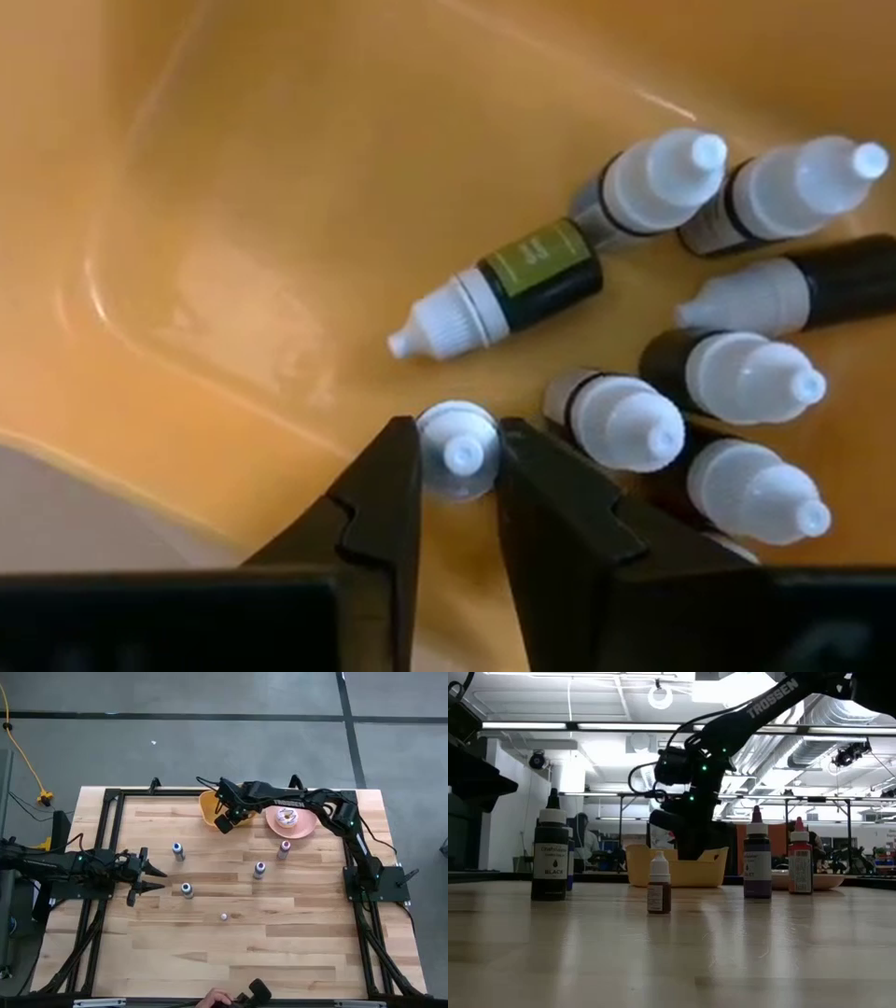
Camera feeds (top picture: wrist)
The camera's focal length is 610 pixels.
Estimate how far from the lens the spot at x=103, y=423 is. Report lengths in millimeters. 109mm
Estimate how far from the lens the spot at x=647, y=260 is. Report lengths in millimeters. 149mm
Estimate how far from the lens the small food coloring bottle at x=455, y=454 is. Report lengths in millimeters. 96mm
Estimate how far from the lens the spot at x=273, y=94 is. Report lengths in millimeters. 142mm
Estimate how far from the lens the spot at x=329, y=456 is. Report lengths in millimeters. 141mm
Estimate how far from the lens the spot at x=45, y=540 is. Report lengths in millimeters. 141mm
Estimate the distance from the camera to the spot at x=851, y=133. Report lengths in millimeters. 143mm
